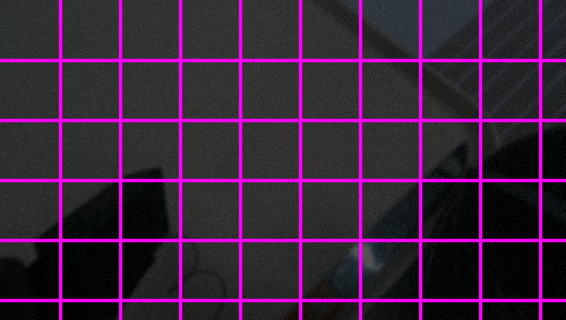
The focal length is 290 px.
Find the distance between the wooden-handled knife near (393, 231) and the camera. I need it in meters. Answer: 0.140 metres
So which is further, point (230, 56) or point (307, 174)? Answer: point (230, 56)
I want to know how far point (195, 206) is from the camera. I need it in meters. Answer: 0.151 metres
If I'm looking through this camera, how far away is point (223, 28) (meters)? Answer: 0.194 metres
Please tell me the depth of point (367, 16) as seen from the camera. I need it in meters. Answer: 0.198 metres
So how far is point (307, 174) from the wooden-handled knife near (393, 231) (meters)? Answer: 0.051 metres
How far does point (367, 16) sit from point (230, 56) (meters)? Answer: 0.098 metres
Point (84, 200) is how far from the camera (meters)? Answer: 0.154 metres
